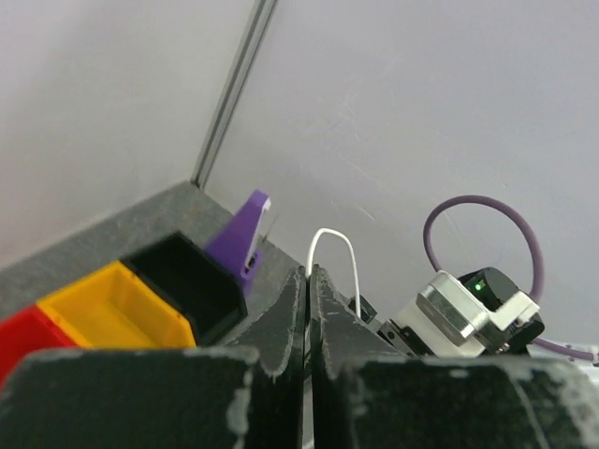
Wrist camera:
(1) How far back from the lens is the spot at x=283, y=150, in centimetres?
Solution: 84.6 cm
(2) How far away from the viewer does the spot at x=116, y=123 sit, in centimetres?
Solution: 61.2 cm
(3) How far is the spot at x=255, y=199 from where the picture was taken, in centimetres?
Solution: 63.8 cm
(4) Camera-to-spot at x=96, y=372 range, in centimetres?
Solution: 3.3 cm
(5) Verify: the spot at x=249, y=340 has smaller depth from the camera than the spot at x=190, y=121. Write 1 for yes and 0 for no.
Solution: 1
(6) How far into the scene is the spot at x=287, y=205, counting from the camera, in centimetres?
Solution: 89.5 cm
